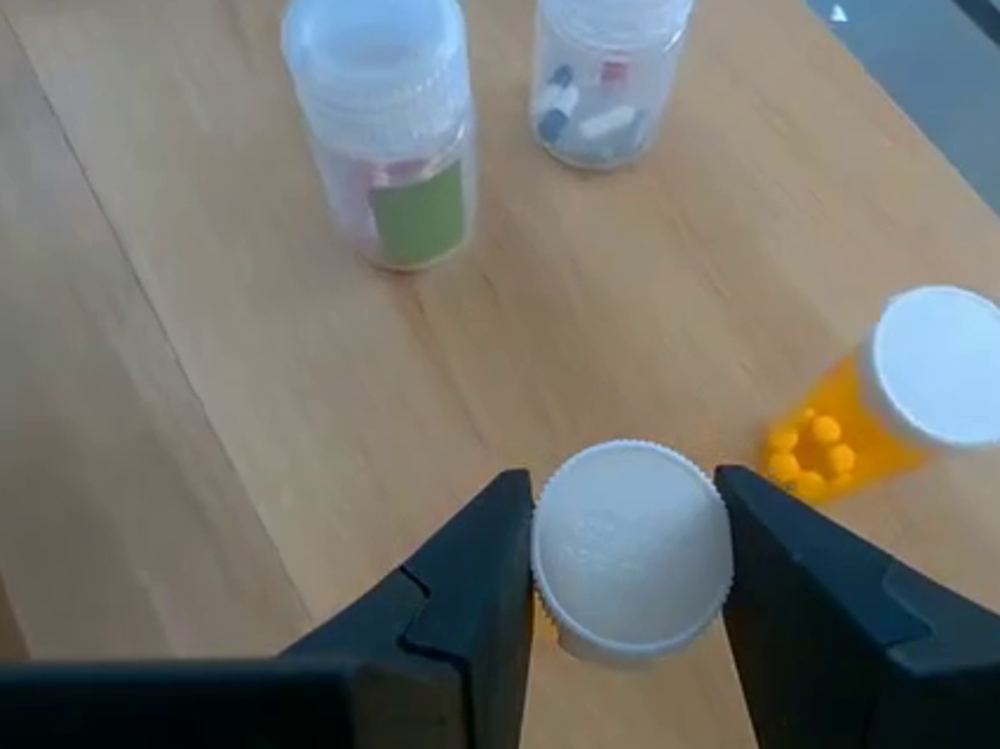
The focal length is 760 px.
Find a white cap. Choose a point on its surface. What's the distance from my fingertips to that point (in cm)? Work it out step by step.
Where the fingertips would meet: at (629, 499), depth ≈ 10.9 cm
White cap: at (632, 522), depth ≈ 9.5 cm
Ahead = object depth − fingertip depth = 9.5 − 10.9 = -1.4 cm
Right of the fingertips ≈ -0.1 cm
Down from the fingertips ≈ 0.1 cm
Straight-line distance = √(ahead² + right² + down²) = √((-1.4)² + (-0.1)² + 0.1²) = 1.4 cm
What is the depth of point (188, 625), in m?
0.286
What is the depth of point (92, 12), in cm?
19.9
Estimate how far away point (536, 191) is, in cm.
18.8
